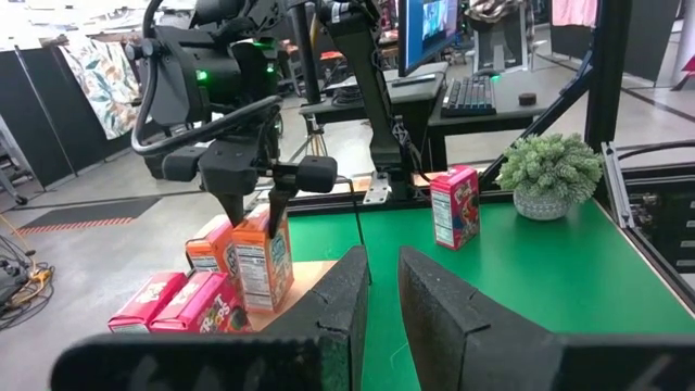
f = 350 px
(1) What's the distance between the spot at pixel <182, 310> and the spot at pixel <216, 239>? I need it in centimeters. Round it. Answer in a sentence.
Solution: The direct distance between the spot at pixel <182, 310> and the spot at pixel <216, 239> works out to 13 centimetres.
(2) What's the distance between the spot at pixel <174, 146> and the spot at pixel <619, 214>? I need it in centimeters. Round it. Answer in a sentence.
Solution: The direct distance between the spot at pixel <174, 146> and the spot at pixel <619, 214> works out to 66 centimetres.
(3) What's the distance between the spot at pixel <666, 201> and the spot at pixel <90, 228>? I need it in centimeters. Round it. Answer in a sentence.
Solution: The direct distance between the spot at pixel <666, 201> and the spot at pixel <90, 228> works out to 407 centimetres.
